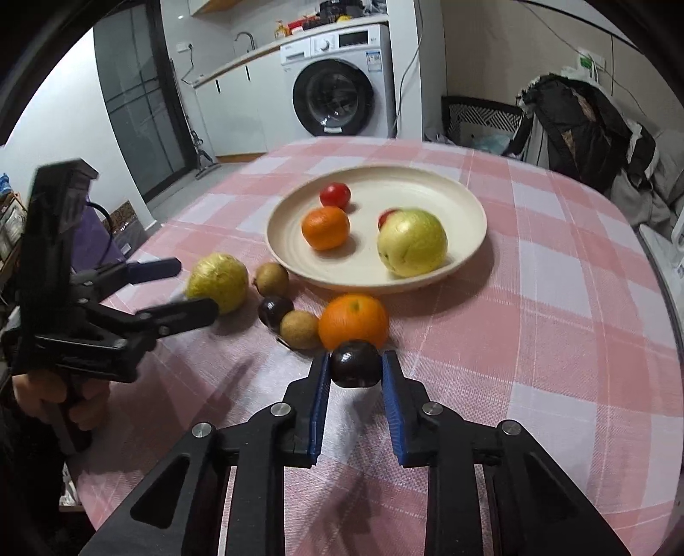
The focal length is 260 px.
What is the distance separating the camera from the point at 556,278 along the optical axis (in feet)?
0.578

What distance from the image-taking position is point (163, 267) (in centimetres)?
19.3

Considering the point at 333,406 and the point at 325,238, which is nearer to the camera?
the point at 333,406

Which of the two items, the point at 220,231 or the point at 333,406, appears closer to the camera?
the point at 333,406

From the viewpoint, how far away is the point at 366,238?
22.6cm

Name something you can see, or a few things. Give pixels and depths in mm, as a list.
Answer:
- checked tablecloth (556, 342): 141 mm
- loose orange (353, 321): 136 mm
- dark plum (356, 364): 112 mm
- cream plate (466, 201): 221 mm
- pale guava (413, 242): 158 mm

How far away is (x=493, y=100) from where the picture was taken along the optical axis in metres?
1.031

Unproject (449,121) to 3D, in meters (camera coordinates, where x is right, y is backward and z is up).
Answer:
(0.569, -1.236, 1.049)

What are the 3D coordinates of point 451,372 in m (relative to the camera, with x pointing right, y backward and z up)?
(0.057, -0.142, -0.044)

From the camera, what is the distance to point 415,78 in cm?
81.5

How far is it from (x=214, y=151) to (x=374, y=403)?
254.2 cm

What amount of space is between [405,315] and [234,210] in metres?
0.270

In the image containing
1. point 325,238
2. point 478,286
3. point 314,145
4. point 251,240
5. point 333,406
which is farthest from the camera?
point 314,145

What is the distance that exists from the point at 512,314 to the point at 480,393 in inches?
2.61

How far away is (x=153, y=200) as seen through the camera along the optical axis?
1.590 metres

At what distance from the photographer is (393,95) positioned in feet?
3.023

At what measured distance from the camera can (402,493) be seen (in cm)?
10.2

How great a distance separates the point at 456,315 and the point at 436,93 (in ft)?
4.593
